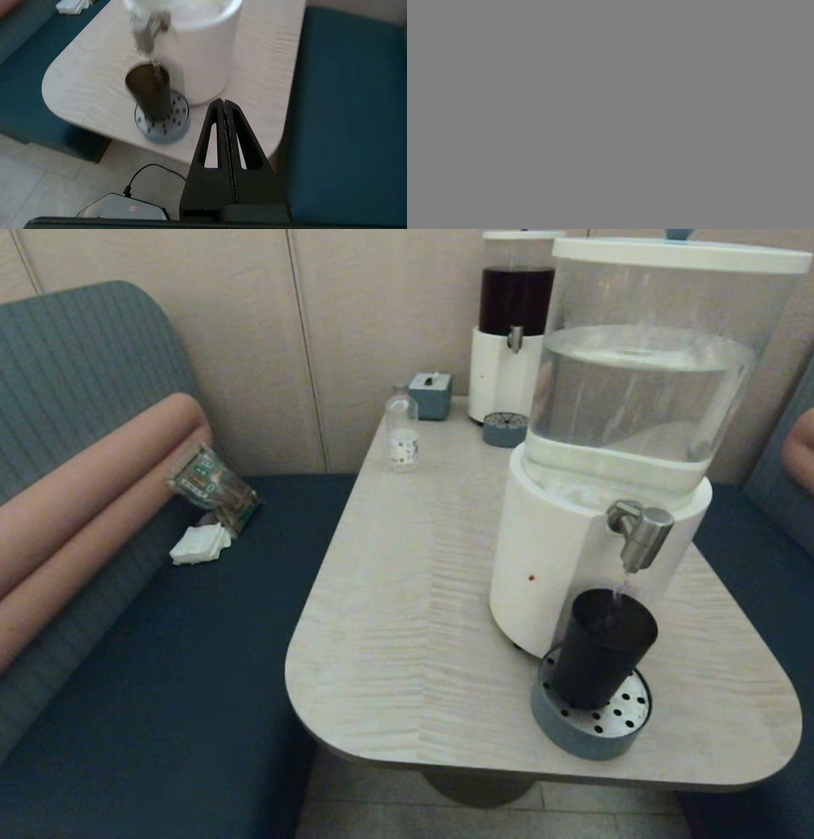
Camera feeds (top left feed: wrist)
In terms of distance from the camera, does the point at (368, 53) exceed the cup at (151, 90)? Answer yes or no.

Yes

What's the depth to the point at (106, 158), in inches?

48.6 inches

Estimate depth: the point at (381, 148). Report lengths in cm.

77.6 centimeters

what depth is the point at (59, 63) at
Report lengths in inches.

23.1 inches

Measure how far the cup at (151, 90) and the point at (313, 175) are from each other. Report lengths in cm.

66.2 centimeters

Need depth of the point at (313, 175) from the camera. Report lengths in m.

0.728 meters

